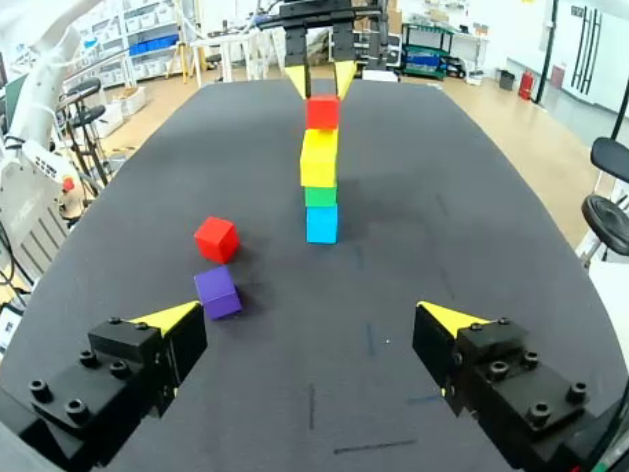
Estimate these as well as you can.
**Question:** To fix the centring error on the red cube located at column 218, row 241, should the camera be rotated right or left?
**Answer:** left

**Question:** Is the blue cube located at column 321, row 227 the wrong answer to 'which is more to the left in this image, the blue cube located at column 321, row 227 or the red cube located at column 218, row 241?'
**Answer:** yes

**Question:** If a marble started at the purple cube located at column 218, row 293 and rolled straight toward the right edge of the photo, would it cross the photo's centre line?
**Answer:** yes

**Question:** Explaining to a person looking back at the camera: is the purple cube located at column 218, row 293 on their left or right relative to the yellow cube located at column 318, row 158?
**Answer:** right

